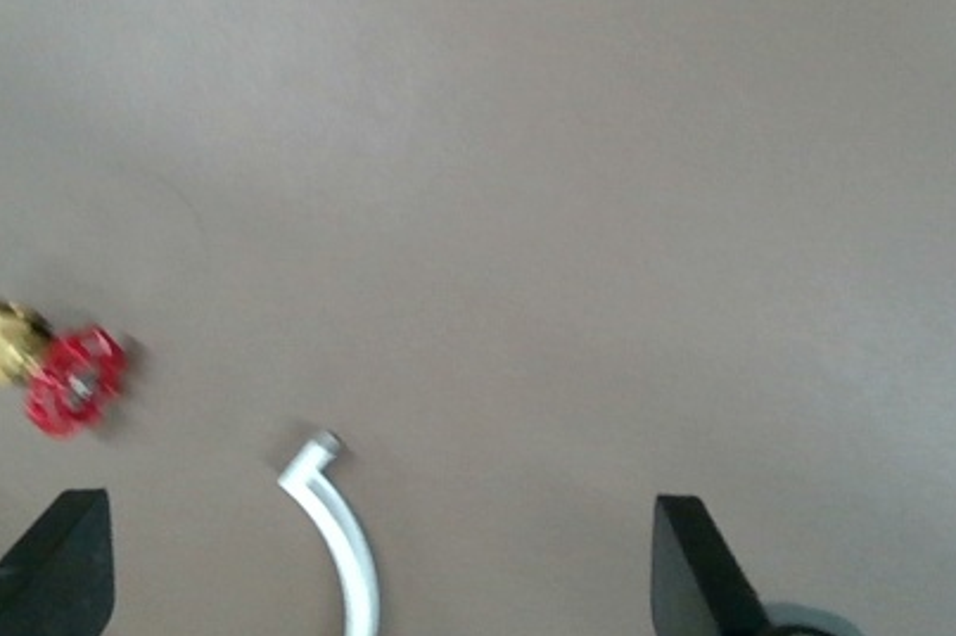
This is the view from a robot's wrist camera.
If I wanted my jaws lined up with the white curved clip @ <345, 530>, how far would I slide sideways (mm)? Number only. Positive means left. +33
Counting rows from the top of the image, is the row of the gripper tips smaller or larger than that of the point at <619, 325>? larger
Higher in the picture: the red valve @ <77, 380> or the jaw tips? the red valve @ <77, 380>
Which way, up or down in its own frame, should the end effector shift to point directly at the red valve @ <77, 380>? down
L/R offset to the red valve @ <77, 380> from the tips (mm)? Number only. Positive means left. +153
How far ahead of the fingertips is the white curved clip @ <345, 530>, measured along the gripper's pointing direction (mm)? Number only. 245
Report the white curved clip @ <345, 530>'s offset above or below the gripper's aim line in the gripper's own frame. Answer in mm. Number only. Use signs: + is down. +112
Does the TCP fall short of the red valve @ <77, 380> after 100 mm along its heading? yes
